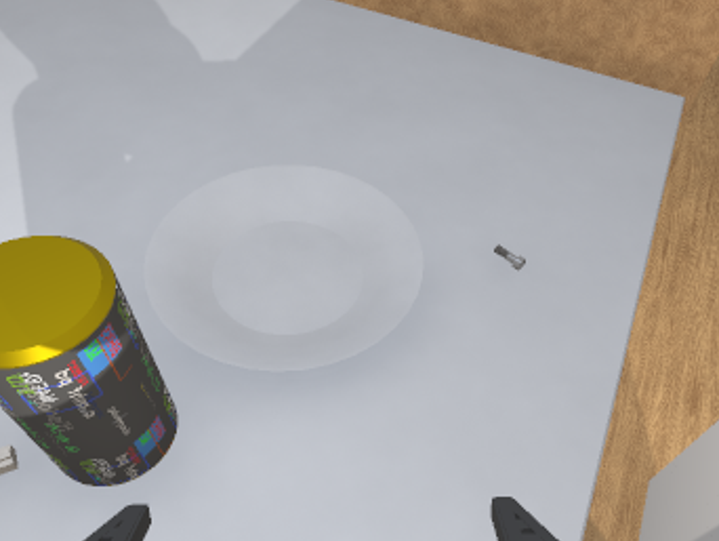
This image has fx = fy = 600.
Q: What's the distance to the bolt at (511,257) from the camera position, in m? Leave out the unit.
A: 0.413
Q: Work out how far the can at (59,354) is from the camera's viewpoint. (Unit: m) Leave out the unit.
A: 0.219
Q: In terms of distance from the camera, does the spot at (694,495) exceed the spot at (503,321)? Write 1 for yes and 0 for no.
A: 1
